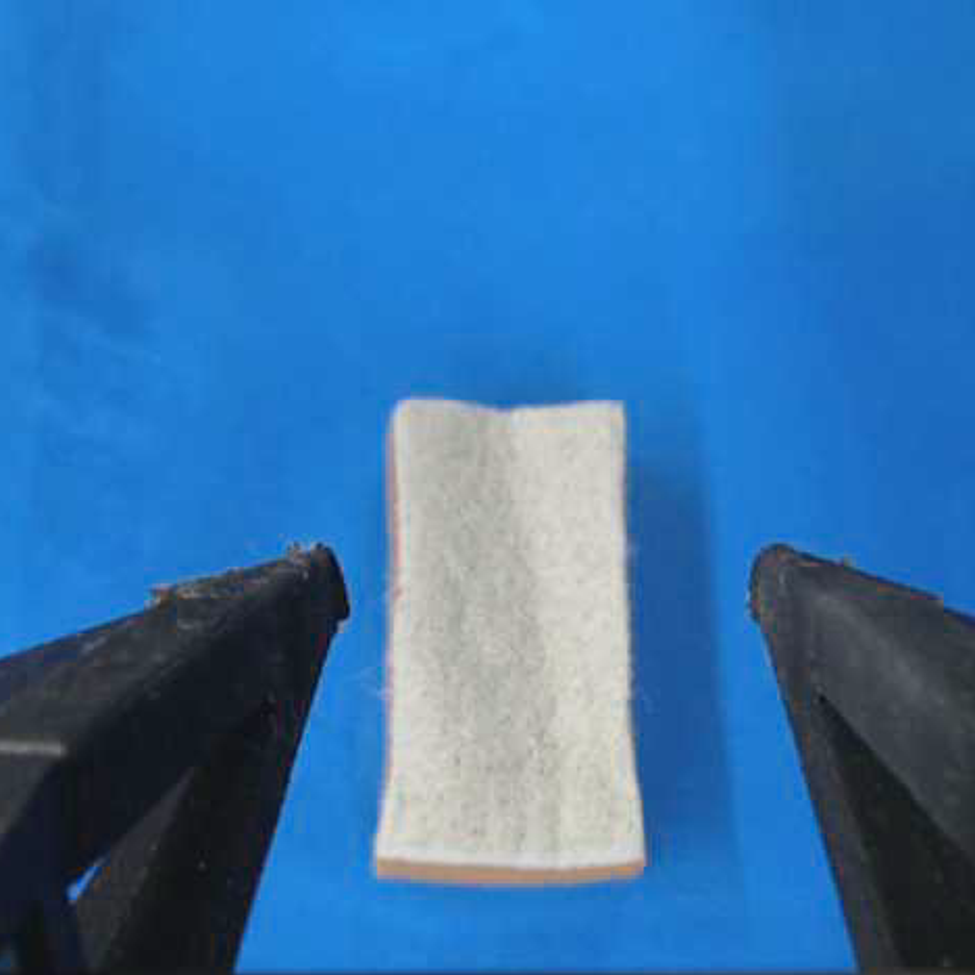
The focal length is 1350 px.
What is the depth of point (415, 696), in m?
0.292
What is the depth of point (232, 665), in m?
0.117
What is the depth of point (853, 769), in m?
0.130
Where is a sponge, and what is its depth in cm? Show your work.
Position in the image: (509, 786)
Endpoints: (510, 882), (515, 409)
Span in pixels = √((515 − 510)² + (882 − 409)²) = 473 px
Real span ≈ 10.9 cm
Distance = focal length × real span / span in pixels = 1350 × 10.9 / 473 = 31.1 cm
